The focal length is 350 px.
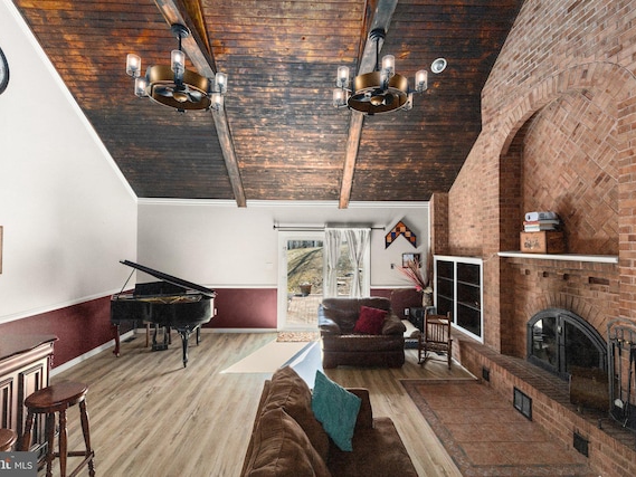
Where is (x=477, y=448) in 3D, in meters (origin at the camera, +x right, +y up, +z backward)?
(1.36, -1.79, -2.98)

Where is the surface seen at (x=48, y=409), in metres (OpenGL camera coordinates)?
(-1.79, -1.14, -2.32)

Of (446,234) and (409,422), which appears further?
(446,234)

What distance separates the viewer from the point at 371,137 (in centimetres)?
532

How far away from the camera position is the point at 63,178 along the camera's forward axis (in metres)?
4.57

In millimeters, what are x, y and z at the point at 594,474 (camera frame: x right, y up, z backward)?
(2081, -1778, -2636)

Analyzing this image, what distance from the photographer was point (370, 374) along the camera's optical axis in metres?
4.63

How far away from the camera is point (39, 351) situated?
268 cm

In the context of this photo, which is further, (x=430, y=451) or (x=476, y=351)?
(x=476, y=351)

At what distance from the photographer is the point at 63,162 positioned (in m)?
4.58

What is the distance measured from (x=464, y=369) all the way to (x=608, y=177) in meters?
2.97

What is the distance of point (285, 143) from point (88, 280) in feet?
11.8

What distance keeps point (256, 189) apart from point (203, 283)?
2.12 m

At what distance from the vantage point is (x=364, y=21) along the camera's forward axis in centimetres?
399

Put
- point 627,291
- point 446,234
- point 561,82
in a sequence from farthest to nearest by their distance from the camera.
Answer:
1. point 446,234
2. point 561,82
3. point 627,291

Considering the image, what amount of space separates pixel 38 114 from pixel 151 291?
2.82 meters

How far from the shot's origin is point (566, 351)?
11.6 ft

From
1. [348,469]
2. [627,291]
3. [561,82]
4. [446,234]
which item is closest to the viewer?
[348,469]

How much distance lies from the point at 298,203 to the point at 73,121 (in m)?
3.75

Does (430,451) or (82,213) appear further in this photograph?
(82,213)

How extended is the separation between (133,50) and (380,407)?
5068 mm

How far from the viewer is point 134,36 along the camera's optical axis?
4.13 meters

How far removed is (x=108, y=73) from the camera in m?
4.49
